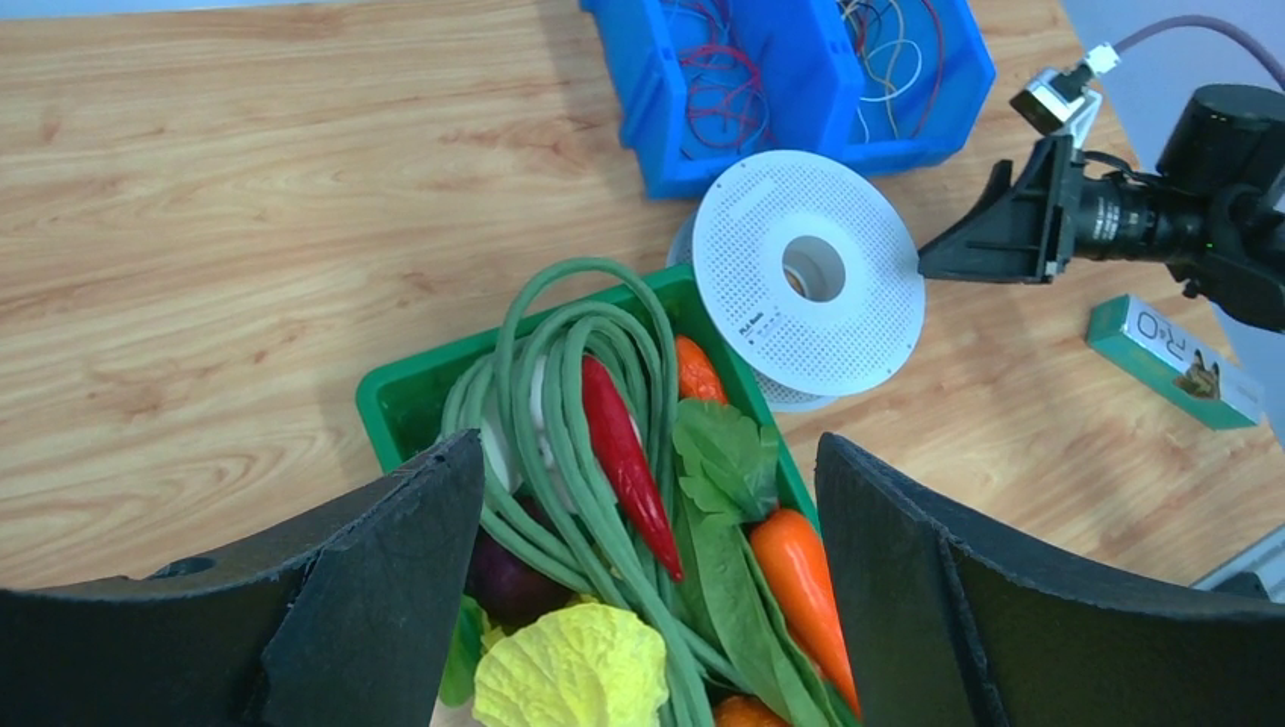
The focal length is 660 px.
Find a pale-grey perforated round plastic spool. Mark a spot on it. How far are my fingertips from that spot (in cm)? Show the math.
Where the fingertips would meet: at (648, 446), depth ≈ 14.9 cm
Pale-grey perforated round plastic spool: at (791, 215), depth ≈ 50.4 cm
Ahead = object depth - fingertip depth = 50.4 - 14.9 = 35.5 cm
Right of the fingertips ≈ 10.7 cm
Down from the fingertips ≈ -13.6 cm
Distance = sqrt(ahead^2 + right^2 + down^2) = sqrt(35.5^2 + 10.7^2 + (-13.6)^2) = 39.5 cm
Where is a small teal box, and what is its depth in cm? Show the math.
Position in the image: (1135, 336)
Opposite edges: (1157, 393), (1195, 338)
Span in the image = sqrt((1195 - 1157)^2 + (393 - 338)^2) = 67 px
Physical span ≈ 6.3 cm
Depth = focal length * physical span / span in the image = 660 * 6.3 / 67 = 62.1 cm
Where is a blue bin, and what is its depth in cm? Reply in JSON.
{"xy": [791, 37], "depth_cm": 53.5}
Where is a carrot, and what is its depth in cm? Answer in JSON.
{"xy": [787, 546], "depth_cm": 42.1}
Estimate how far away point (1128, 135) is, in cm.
82.2
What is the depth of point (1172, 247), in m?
0.46
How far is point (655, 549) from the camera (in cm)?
41.1
